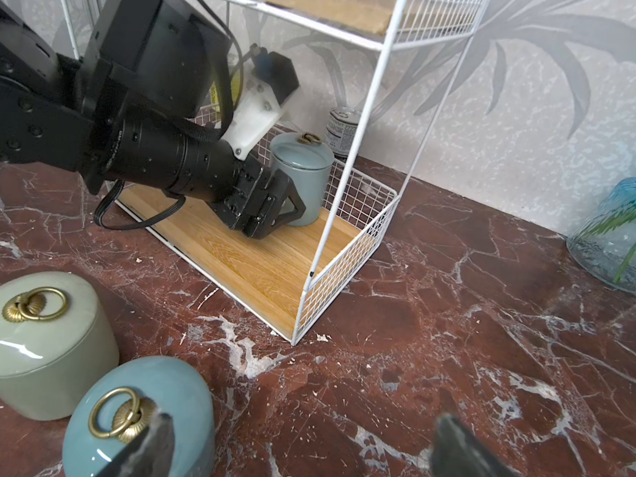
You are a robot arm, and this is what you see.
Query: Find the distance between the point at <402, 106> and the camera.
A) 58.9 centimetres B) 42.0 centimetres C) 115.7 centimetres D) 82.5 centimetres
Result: A
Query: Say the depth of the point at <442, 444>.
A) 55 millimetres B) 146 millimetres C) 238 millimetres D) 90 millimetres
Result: D
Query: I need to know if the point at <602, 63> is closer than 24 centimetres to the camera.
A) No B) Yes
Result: A
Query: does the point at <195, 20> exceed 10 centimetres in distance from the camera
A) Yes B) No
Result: A
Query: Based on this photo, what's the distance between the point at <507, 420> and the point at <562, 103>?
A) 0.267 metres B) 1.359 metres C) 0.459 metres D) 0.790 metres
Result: C
